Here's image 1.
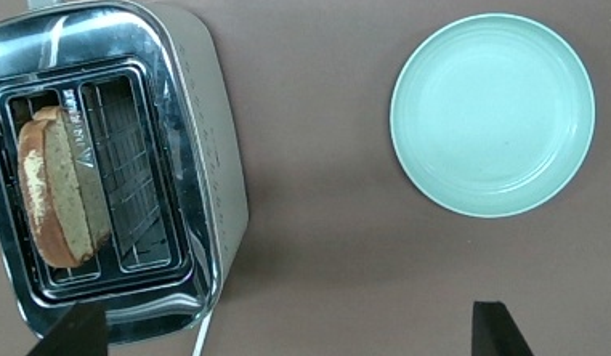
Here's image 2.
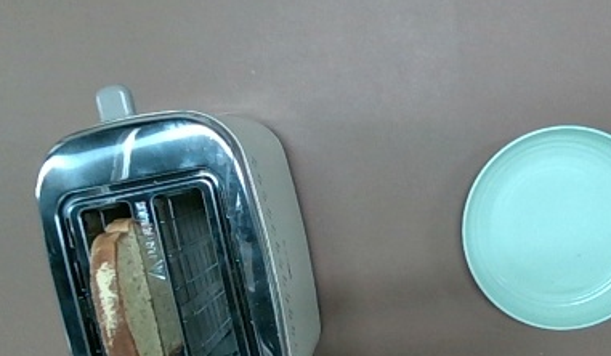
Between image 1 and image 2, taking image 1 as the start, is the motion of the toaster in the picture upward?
no
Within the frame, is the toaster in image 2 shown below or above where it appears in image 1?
below
